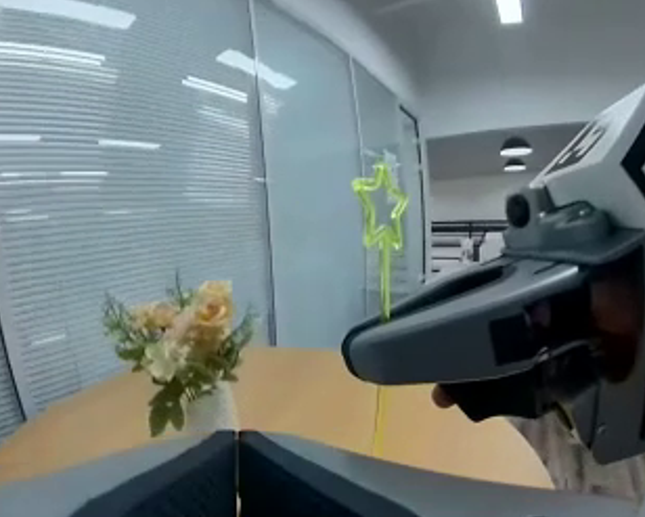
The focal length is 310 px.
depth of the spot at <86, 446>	42.9 centimeters.
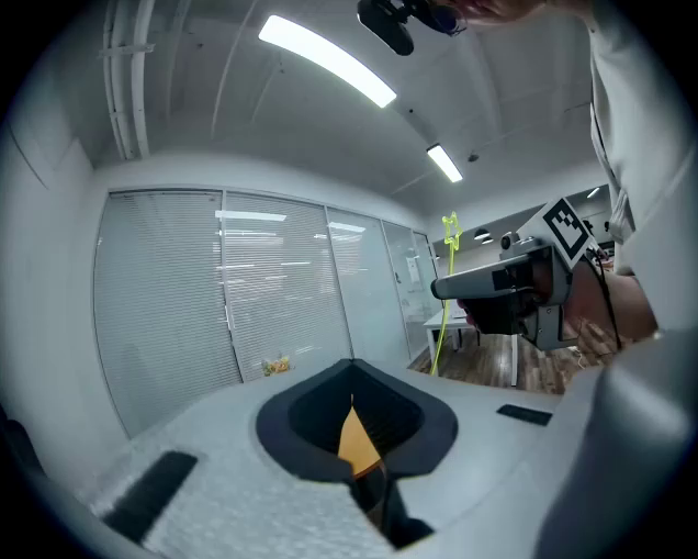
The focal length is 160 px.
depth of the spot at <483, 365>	156.0 centimeters.
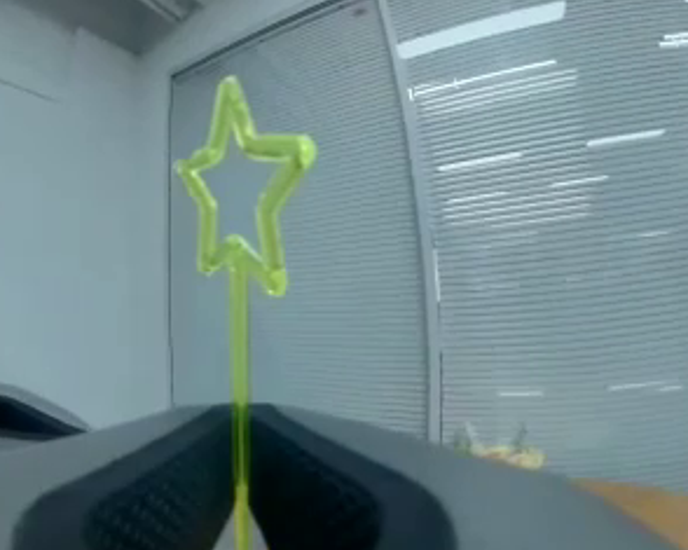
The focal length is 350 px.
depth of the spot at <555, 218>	98.7 centimeters.
